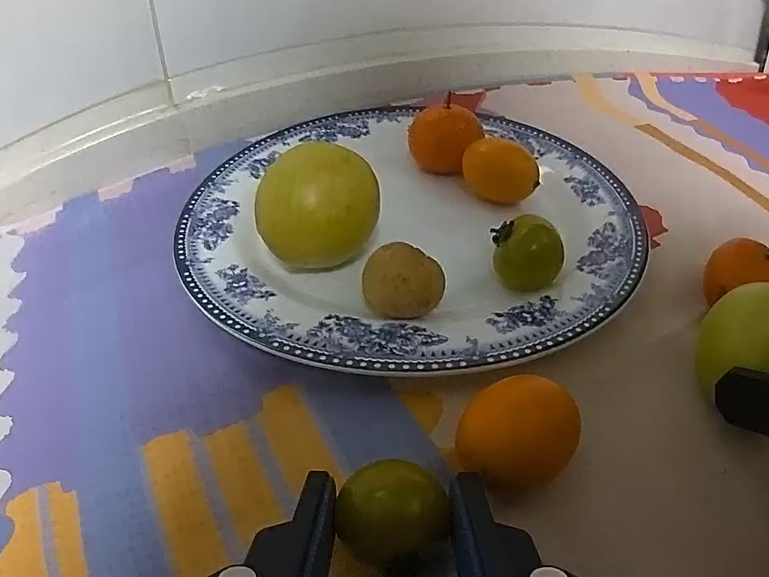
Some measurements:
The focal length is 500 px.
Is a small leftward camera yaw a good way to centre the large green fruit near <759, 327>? no
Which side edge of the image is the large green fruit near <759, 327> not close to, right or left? left
